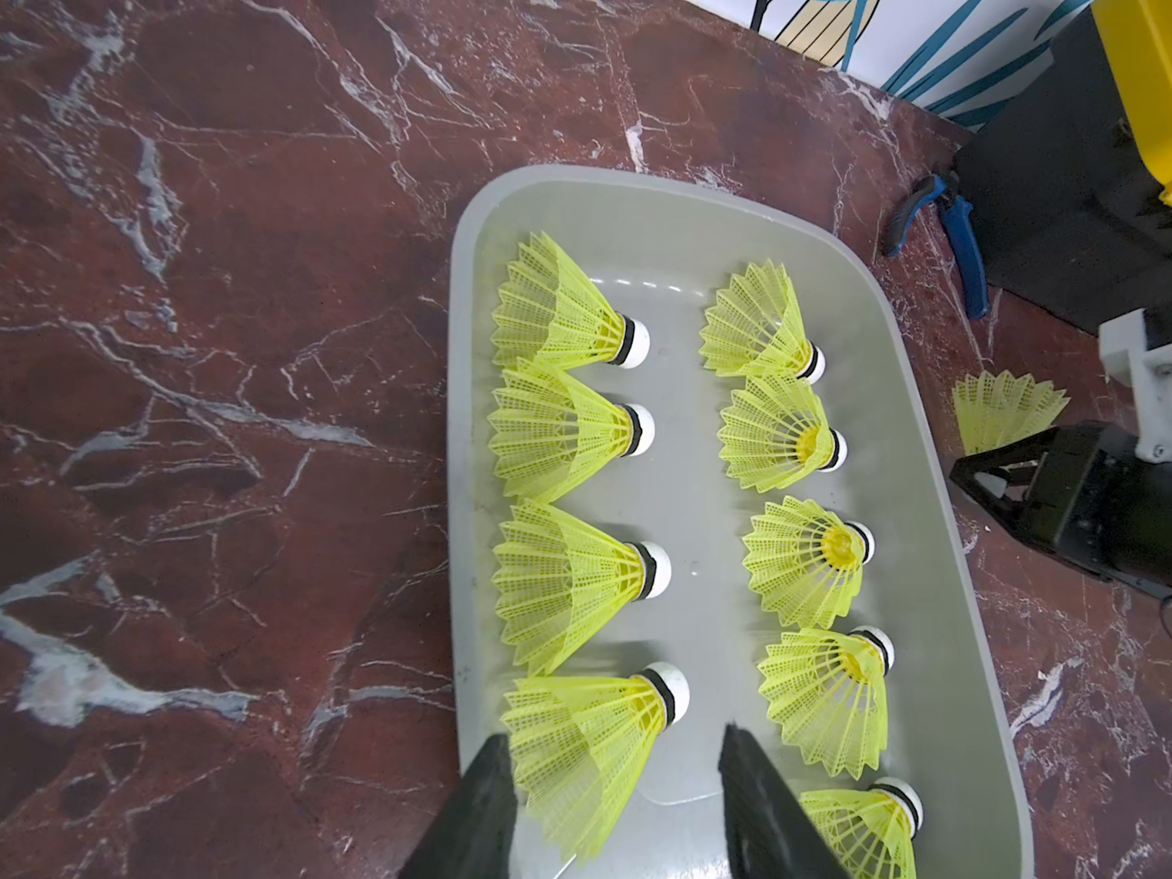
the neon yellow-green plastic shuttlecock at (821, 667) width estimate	0.060 metres.
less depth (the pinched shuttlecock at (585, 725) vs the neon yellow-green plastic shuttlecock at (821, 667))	The pinched shuttlecock.
